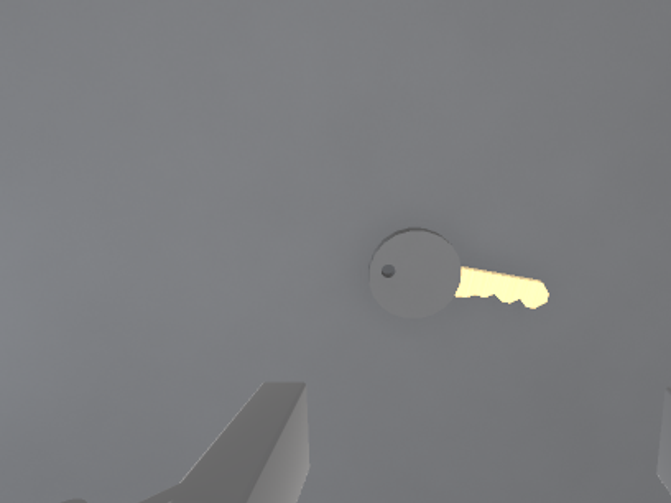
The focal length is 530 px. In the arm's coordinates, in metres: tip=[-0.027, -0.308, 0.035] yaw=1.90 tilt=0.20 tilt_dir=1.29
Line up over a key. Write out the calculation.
Key: pixel (436, 276)
Going straight down, the gripper lands at: (439, 326)
Offset right in the image ≈ -0.002 m
Offset up in the image ≈ 0.018 m
Image right, in the arm's axes = (cos(yaw), sin(yaw)) = (cos(1.90), sin(1.90)) = (-0.323, 0.946)
Image up, in the arm's axes = (-sin(yaw), cos(yaw)) = (-0.946, -0.323)
Move = offset right · image right + offset up · image up = -0.002 · (-0.323, 0.946) + 0.018 · (-0.946, -0.323) = (-0.016, -0.008) m
Target = tip + move = (-0.027, -0.308) + (-0.016, -0.008) = (-0.043, -0.316) m
Distance to move = √((-0.016)² + (-0.008)²) = 0.018 m
Lined up to begin with (within 0.02 m)? 0.018 < 0.02, so yes
